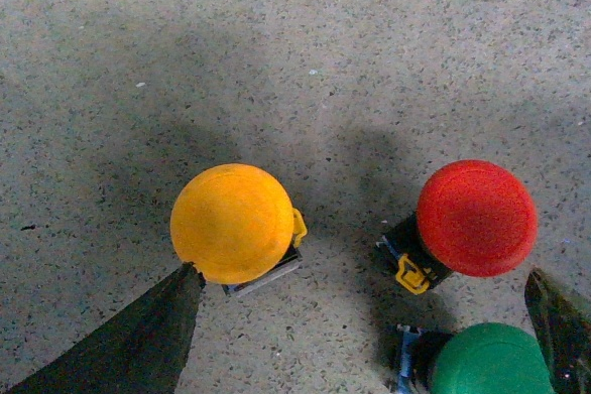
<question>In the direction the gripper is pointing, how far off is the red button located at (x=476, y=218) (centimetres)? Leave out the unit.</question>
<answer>2.5</answer>
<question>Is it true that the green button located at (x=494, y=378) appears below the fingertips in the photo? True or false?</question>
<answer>True.</answer>
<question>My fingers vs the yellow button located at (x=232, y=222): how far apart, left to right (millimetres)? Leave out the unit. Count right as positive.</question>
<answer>-35</answer>
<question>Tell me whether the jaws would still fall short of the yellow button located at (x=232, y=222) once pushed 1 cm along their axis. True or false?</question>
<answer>True.</answer>
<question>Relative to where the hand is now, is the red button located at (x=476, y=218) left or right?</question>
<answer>right</answer>
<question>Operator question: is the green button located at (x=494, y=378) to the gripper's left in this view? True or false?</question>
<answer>False.</answer>
